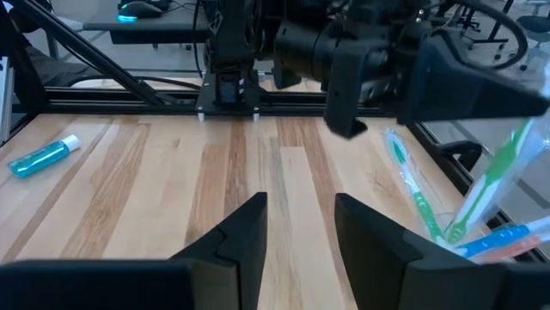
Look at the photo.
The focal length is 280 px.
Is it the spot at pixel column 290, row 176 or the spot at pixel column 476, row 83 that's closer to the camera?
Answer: spot at pixel column 476, row 83
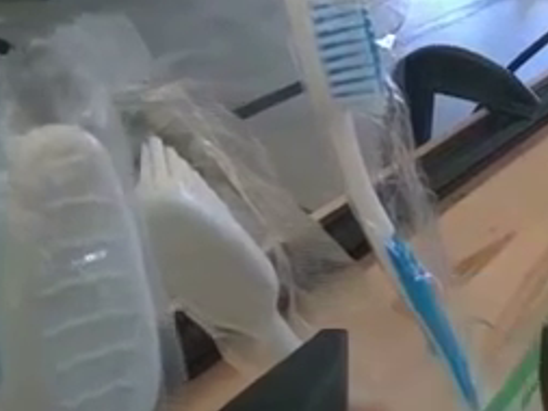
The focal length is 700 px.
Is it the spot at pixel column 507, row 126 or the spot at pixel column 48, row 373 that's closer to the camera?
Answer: spot at pixel column 48, row 373
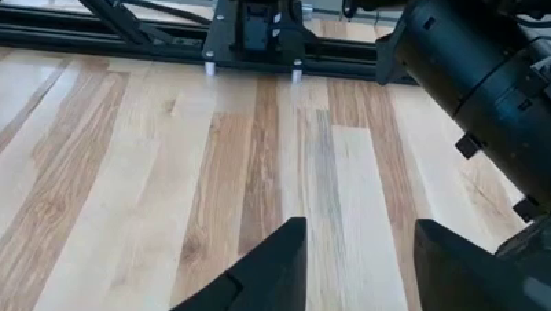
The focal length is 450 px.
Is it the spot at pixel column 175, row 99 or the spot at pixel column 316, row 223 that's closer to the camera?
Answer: spot at pixel column 316, row 223
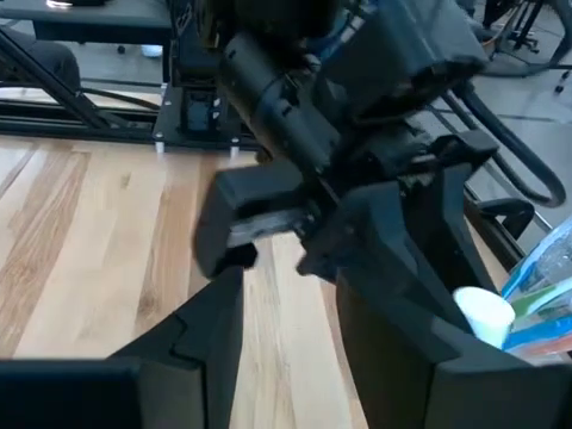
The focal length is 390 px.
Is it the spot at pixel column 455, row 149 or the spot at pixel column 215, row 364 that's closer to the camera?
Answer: spot at pixel column 215, row 364
